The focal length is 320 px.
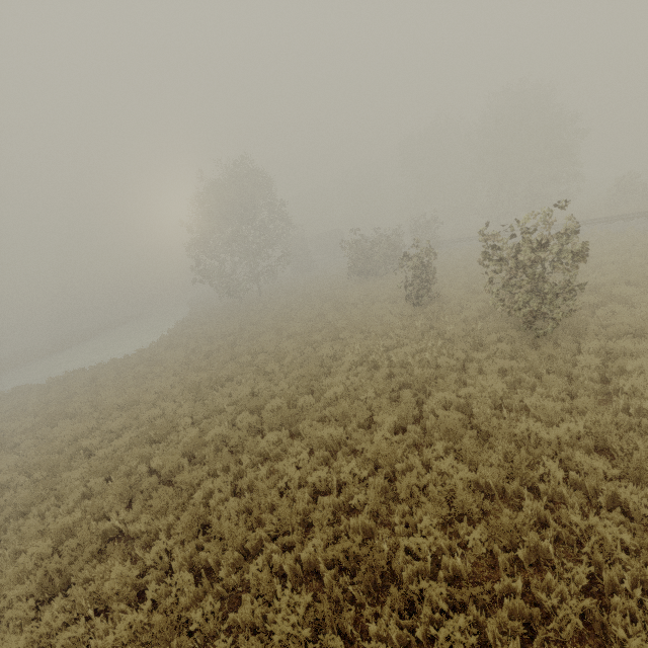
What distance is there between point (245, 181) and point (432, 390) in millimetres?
29443

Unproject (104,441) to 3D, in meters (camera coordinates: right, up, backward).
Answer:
(-7.98, -4.29, -11.80)

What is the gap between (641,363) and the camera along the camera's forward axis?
7461 mm

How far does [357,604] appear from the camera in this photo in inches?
184

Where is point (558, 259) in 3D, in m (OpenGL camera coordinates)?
(7.21, 1.98, -9.96)

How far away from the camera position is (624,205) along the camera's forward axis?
2950 cm

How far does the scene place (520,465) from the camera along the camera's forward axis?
18.5 ft

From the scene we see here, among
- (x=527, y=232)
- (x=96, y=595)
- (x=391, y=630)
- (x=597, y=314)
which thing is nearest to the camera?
(x=391, y=630)

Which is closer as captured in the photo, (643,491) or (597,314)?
(643,491)

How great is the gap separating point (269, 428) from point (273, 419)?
0.35 metres

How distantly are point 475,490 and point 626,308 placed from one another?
9037 millimetres

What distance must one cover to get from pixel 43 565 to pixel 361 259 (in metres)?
26.7

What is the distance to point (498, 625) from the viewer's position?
12.6ft

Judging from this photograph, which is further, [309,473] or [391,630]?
[309,473]

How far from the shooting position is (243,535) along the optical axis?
5.91 metres

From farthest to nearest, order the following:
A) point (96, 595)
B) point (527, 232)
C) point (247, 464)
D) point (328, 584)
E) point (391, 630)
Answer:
point (527, 232) > point (247, 464) > point (96, 595) > point (328, 584) > point (391, 630)

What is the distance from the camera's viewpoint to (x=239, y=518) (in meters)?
6.64

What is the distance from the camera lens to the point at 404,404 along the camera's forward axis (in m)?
8.83

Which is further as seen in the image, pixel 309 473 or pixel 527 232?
pixel 527 232
